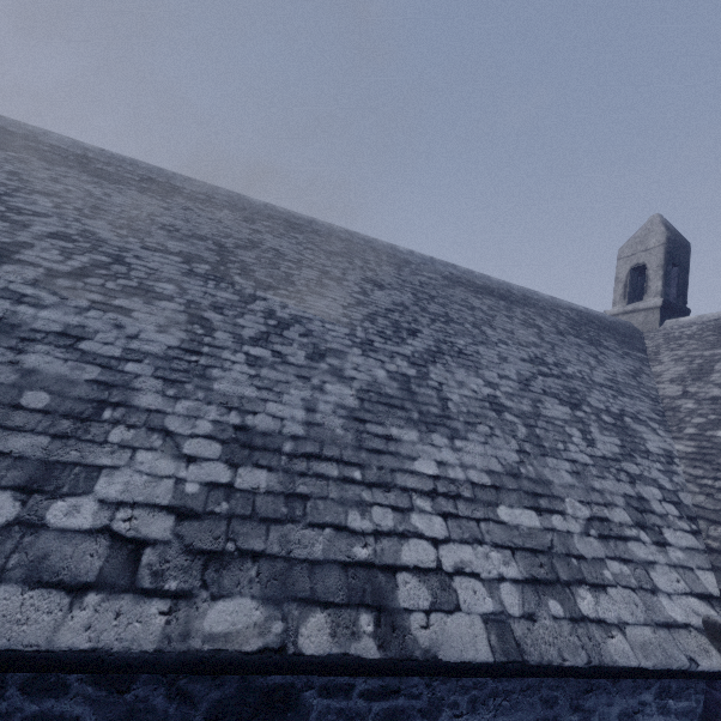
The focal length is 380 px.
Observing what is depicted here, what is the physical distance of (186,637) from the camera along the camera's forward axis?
2.47 metres

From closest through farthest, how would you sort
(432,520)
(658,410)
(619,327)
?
(432,520) < (658,410) < (619,327)

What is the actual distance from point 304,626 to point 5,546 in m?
2.06

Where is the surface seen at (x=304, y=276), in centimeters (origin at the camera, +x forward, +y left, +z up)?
(716, 105, 159)

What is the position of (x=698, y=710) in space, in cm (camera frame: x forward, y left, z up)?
(391, -335, -346)

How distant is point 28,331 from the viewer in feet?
12.7

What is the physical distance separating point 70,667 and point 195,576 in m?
0.77

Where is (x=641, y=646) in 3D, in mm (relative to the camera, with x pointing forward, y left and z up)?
(3621, -2589, -2631)

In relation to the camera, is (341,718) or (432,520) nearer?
(341,718)

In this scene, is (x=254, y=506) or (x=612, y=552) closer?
(x=254, y=506)

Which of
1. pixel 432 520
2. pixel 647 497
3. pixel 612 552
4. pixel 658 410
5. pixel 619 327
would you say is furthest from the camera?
pixel 619 327

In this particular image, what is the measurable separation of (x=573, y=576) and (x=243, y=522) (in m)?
3.34

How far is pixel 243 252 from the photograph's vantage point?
7118 millimetres

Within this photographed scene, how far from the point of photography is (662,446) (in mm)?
6830

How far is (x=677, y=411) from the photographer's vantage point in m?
7.80

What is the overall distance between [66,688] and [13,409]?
213 cm

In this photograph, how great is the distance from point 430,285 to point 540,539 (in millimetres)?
6184

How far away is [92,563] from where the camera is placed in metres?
2.60

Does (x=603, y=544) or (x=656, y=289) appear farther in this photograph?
(x=656, y=289)

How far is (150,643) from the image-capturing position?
93.9 inches

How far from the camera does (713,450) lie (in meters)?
6.44

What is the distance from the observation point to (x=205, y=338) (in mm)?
4725

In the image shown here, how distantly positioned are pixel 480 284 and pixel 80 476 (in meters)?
9.84
